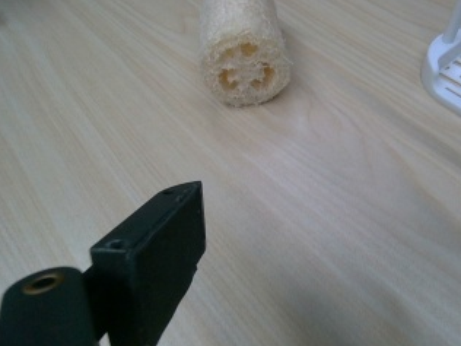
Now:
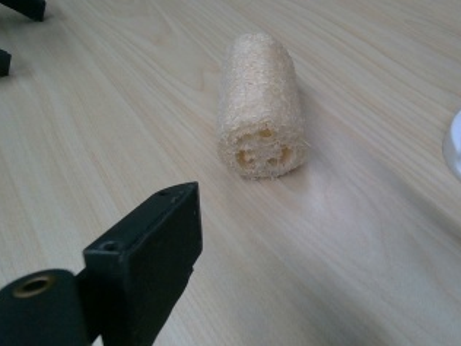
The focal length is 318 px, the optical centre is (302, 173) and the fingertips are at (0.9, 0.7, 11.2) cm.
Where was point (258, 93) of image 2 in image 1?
[238, 10]
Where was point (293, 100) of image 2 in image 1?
[273, 22]
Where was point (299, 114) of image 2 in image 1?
[280, 35]
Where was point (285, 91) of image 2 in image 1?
[265, 11]
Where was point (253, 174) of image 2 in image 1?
[236, 100]
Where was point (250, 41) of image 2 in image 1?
out of view
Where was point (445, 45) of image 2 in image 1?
out of view
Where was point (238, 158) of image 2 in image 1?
[221, 79]
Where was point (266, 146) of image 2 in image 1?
[248, 65]
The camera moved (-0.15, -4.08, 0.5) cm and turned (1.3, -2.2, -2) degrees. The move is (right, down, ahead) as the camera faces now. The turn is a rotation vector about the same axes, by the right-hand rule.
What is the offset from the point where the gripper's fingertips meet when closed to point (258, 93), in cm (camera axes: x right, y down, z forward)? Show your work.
Same point in image 1: (238, 10)
Lens distortion: small
With the camera's turn undone = (238, 10) rotated by (-1.3, 2.2, 2) degrees = (257, 18)
Shift in y = 18 - 93 = -75 px
Pixels from centre = 18 - 173 = -155 px
Depth = (focal length × move down - pixels from centre × move ahead) / shift = (318 × (-4.08) - (-155) × 0.5) / (-75) = (-1297.44 - (-77.5)) / (-75) = -1219.94 / (-75) = 16.3 cm
Right of the camera = (x - centre x) × depth / focal length = (258 - 302) × 16.3 / 318 = -2.3 cm
Down from the camera = (y - centre y) × depth / focal length = (93 - 173) × 16.3 / 318 = -4.1 cm
Offset = (right, down, depth) - fingertips = (-2.3, -4.1, 16.3) - (0.9, 0.7, 11.2) = (-3.2, -4.8, 5.1) cm
Would closing now pinch that exact spot? no
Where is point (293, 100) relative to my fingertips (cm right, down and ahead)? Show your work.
Same point in image 1: (273, 22)
Lens distortion: small
With the camera's turn undone = (273, 22) rotated by (-1.3, 2.2, 2) degrees = (291, 30)
Shift in y = 30 - 100 = -70 px
Pixels from centre = 30 - 173 = -143 px
Depth = (focal length × move down - pixels from centre × move ahead) / shift = (318 × (-4.08) - (-143) × 0.5) / (-70) = (-1297.44 - (-71.5)) / (-70) = -1225.94 / (-70) = 17.5 cm
Right of the camera = (x - centre x) × depth / focal length = (293 - 302) × 17.5 / 318 = -0.5 cm
Down from the camera = (y - centre y) × depth / focal length = (100 - 173) × 17.5 / 318 = -4.0 cm
Offset = (right, down, depth) - fingertips = (-0.5, -4.0, 17.5) - (0.9, 0.7, 11.2) = (-1.4, -4.7, 6.3) cm
Would closing now pinch that exact spot? no
